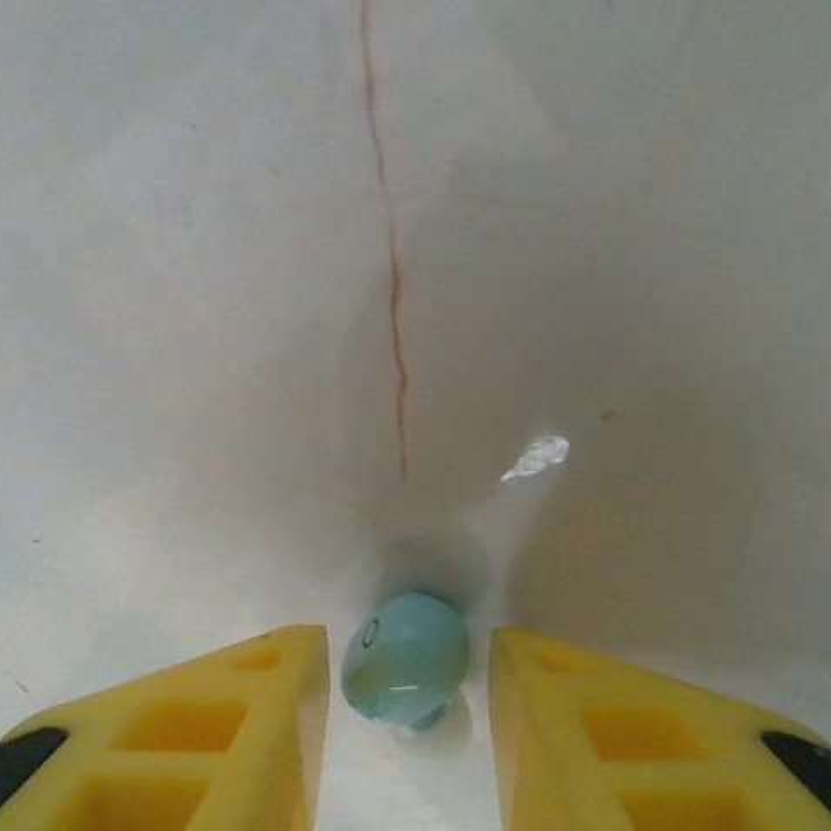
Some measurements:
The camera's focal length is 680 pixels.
If the arm drove the camera straight at either of the light blue earbud at x=405, y=662 or the thin brown crack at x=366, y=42 at the same speed, which would leave less time to stop before impact?
Answer:
The thin brown crack
If the items were numbered upward starting from the bottom of the picture, which of the light blue earbud at x=405, y=662 or the thin brown crack gets the larger number?
Answer:
The thin brown crack
With one ping from a sonar on the camera, would it pick up the echo off the light blue earbud at x=405, y=662 before the one off the thin brown crack?
Answer:
No
